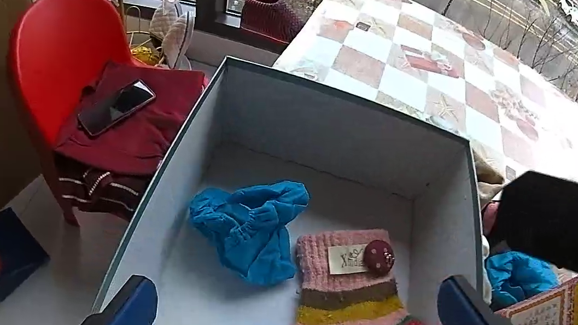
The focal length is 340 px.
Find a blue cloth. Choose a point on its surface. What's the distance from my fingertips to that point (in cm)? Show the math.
Where the fingertips would meet: pixel (295, 271), depth ≈ 13.1 cm
Blue cloth: pixel (251, 231), depth ≈ 21.9 cm
Forward = object depth − fingertip depth = 21.9 − 13.1 = 8.8 cm
Right of the fingertips ≈ -3.0 cm
Down from the fingertips ≈ -0.3 cm
Straight-line distance = √(forward² + right² + down²) = √(8.8² + (-3.0)² + (-0.3)²) = 9.3 cm
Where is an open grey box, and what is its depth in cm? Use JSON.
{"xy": [344, 116], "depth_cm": 25.6}
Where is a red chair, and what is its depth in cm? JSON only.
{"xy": [70, 51], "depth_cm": 51.7}
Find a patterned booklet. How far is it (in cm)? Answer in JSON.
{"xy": [552, 324], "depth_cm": 15.5}
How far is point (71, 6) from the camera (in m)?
0.477
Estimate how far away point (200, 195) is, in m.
0.241
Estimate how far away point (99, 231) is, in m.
0.785
